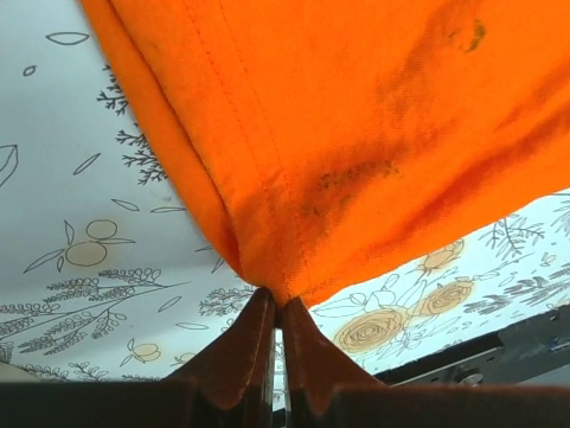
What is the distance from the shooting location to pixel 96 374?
0.603ft

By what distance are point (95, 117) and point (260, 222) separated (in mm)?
52

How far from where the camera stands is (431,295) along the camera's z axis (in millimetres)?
220

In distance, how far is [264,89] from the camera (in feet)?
0.38

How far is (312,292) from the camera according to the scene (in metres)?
0.16

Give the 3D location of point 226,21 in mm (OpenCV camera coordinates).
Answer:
(-13, -42, 104)

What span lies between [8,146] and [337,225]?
0.299ft

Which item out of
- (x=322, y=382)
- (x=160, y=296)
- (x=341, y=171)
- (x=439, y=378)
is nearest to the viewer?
(x=322, y=382)

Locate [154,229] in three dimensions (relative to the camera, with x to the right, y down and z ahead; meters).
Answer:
(-0.039, 0.005, 0.139)

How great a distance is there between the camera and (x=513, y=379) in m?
0.36

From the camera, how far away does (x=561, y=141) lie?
0.16 meters

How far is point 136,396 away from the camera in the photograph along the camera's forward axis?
3.2 centimetres

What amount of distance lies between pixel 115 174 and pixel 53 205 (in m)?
0.02

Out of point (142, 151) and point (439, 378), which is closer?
point (142, 151)

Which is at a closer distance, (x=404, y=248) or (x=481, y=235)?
(x=404, y=248)

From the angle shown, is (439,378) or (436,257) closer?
(436,257)

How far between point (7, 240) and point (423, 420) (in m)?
0.13

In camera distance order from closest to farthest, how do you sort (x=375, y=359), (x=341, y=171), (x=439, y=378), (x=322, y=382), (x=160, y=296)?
(x=322, y=382), (x=341, y=171), (x=160, y=296), (x=375, y=359), (x=439, y=378)

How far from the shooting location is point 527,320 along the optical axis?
0.28m

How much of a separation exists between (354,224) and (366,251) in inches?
0.64

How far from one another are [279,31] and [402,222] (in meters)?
0.08

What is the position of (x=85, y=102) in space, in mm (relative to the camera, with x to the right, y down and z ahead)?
(-45, -25, 107)

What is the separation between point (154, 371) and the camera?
0.640 ft
